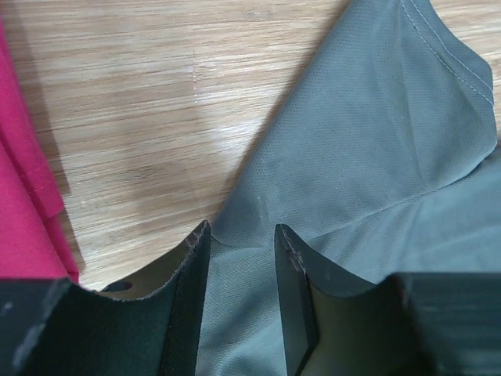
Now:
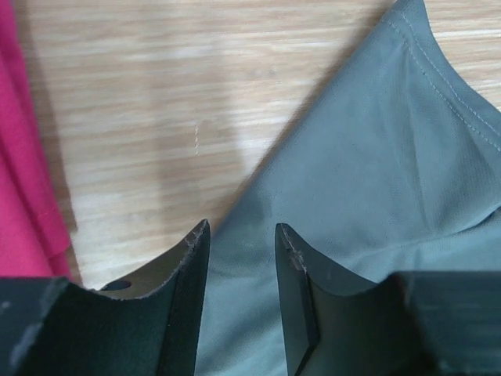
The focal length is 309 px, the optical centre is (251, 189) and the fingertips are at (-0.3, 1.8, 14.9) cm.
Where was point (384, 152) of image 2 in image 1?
[379, 110]
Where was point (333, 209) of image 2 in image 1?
[334, 169]
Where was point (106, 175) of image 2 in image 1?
[98, 128]
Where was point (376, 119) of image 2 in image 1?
[371, 77]
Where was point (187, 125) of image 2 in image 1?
[184, 71]
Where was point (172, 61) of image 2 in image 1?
out of view
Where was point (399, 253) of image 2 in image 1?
[397, 210]
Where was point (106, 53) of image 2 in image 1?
out of view
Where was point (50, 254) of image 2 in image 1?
[44, 216]
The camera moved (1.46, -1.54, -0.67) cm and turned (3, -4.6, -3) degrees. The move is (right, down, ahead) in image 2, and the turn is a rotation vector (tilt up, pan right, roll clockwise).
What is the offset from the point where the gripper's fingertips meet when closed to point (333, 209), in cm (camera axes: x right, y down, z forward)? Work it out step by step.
Match in image 1: (334, 169)
Lens distortion: small
Without the rotation = (334, 169) rotated by (-3, 4.6, 3) degrees = (362, 190)
Parallax in x = 362 - 333 = 29 px
Pixels from centre = 362 - 251 = 111 px
Depth = (focal length × move right - pixels from centre × move ahead) / parallax = (309 × 1.46 - 111 × (-0.67)) / 29 = (451.14 - (-74.37)) / 29 = 525.51 / 29 = 18.1 cm
Right of the camera = (x - centre x) × depth / focal length = (333 - 251) × 18.1 / 309 = 4.8 cm
Down from the camera = (y - centre y) × depth / focal length = (209 - 189) × 18.1 / 309 = 1.2 cm
Offset = (right, down, depth) - fingertips = (4.8, 1.2, 18.1) - (-0.3, 1.8, 14.9) = (5.1, -0.6, 3.2) cm
Would the fingertips close on that exact spot? no
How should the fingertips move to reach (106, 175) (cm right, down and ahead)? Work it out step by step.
Match in image 1: (98, 128)
Lens distortion: small
Without the rotation = (98, 128) rotated by (-3, 4.6, 3) degrees = (132, 140)
Parallax in y = 140 - 175 = -35 px
Pixels from centre = 140 - 189 = -49 px
Depth = (focal length × move down - pixels from centre × move ahead) / parallax = (309 × (-1.54) - (-49) × (-0.67)) / (-35) = (-475.86 - 32.83) / (-35) = -508.69 / (-35) = 14.5 cm
Right of the camera = (x - centre x) × depth / focal length = (106 - 251) × 14.5 / 309 = -6.8 cm
Down from the camera = (y - centre y) × depth / focal length = (175 - 189) × 14.5 / 309 = -0.7 cm
Offset = (right, down, depth) - fingertips = (-6.8, -0.7, 14.5) - (-0.3, 1.8, 14.9) = (-6.5, -2.5, -0.4) cm
Would the fingertips close on that exact spot? no
